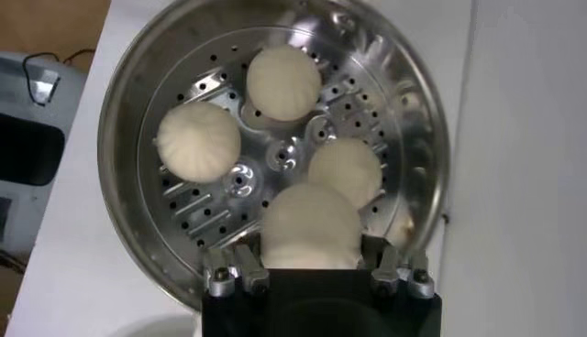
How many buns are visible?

Four buns

Give the depth of the tray @ column 206, row 198 relative to the camera. (in cm)

~29.9 cm.

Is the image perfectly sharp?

No, it looks somewhat soft and blurry.

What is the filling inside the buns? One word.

Unknown

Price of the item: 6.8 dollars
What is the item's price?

The item's price is 6.8 dollars.

